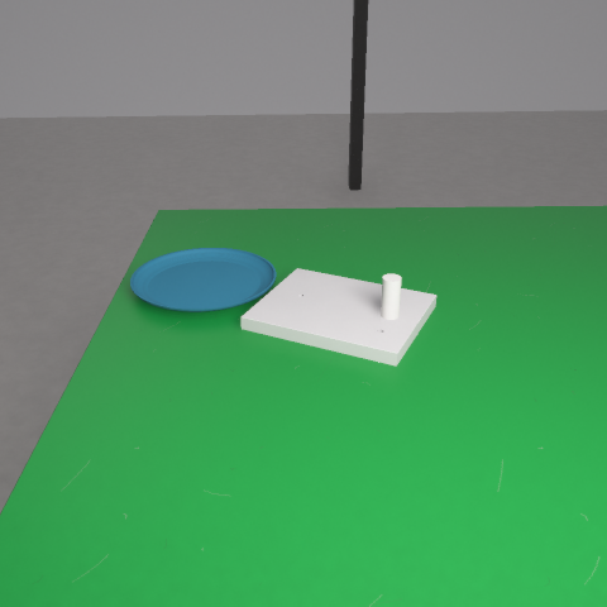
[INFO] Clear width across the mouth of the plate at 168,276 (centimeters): 18.0 centimetres
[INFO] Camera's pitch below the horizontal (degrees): 27°
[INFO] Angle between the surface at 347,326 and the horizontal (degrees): 0°
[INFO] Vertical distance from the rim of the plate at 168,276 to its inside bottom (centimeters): 1.1 centimetres
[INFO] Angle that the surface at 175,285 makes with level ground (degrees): 0°
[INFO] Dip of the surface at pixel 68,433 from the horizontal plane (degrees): 0°
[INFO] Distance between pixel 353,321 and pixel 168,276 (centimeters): 27.5 centimetres
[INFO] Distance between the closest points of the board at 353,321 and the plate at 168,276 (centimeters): 0.6 centimetres
